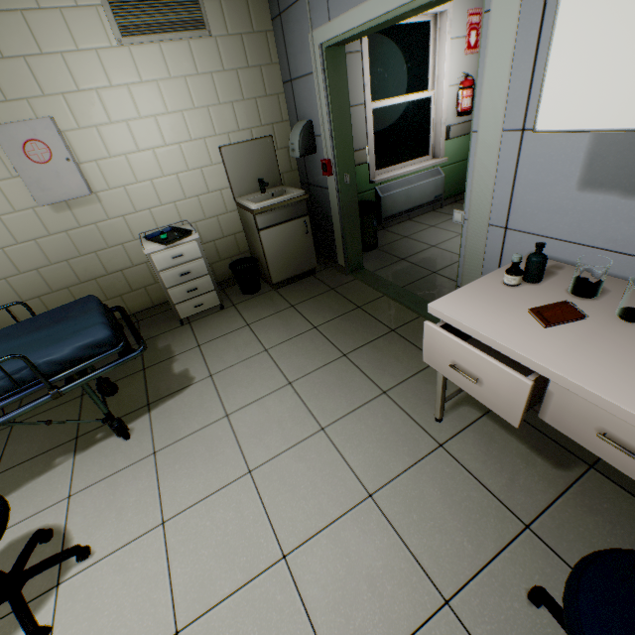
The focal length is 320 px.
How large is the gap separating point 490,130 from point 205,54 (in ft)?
8.85

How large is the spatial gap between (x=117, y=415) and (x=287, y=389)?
1322 mm

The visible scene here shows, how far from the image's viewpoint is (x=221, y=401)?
7.79 ft

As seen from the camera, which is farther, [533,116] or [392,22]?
[392,22]

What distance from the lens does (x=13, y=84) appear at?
7.97 feet

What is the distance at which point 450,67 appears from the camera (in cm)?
417

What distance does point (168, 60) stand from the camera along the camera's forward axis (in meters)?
2.79

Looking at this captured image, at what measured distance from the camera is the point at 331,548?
1488 mm

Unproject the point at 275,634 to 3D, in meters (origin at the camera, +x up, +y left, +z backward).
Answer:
(-1.27, 0.17, -1.27)

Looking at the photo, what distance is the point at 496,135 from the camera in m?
1.65

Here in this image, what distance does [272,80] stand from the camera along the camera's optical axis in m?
3.25

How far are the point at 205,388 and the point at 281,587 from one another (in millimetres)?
1477

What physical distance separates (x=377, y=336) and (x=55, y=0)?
353 centimetres

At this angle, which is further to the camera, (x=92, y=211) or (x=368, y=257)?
(x=368, y=257)

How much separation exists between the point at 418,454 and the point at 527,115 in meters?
1.81

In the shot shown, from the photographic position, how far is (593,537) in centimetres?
137

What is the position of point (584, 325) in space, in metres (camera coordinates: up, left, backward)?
(-0.03, -1.02, -1.22)

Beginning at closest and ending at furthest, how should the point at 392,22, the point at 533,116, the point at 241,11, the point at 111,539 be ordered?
the point at 533,116 < the point at 111,539 < the point at 392,22 < the point at 241,11

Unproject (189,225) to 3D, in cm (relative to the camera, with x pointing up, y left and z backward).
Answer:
(97, 135, -334)

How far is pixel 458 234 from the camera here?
4.17m

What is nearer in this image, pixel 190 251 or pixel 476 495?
pixel 476 495

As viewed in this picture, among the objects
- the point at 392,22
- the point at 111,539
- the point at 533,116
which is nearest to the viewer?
the point at 533,116

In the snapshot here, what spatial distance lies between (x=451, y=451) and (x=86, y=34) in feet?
13.1
